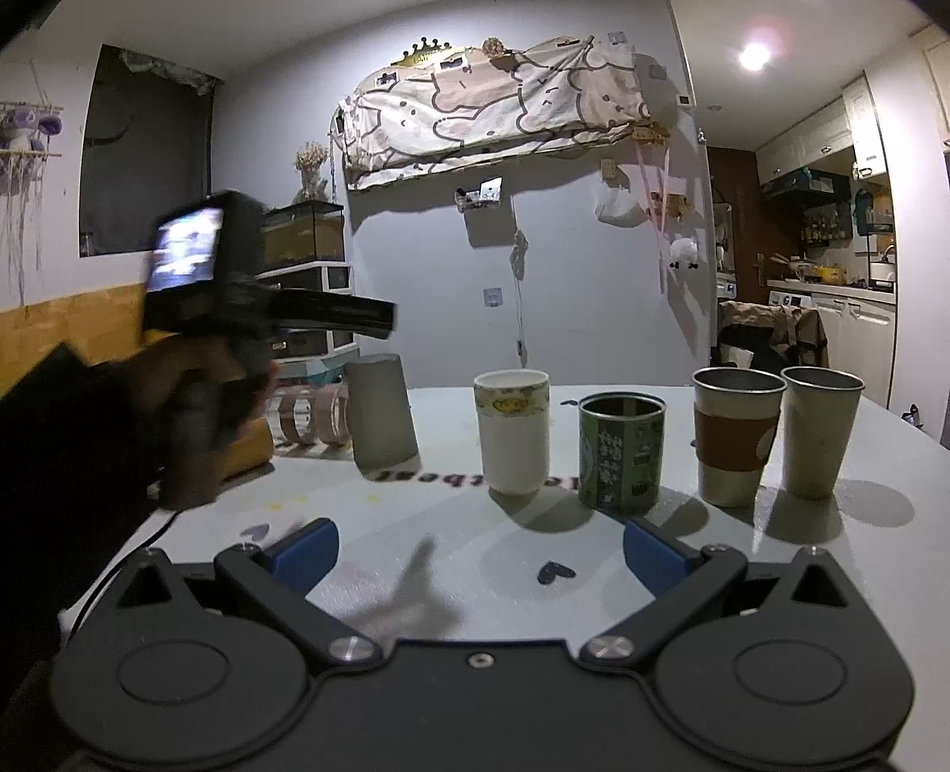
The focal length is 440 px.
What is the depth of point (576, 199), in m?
1.152
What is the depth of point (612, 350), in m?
1.261
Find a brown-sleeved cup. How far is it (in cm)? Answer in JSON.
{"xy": [737, 408], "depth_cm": 28.8}
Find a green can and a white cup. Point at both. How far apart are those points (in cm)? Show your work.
Green can: at (621, 424), depth ≈ 31.4 cm
White cup: at (512, 400), depth ≈ 34.4 cm
Offset across the image ≈ 8.1 cm
Depth offset = 34.4 − 31.4 = 3.0 cm
Straight-line distance = √(offset across the image² + depth offset²) = √(8.1² + 3.0²) = 8.6 cm
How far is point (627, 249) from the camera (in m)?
1.162
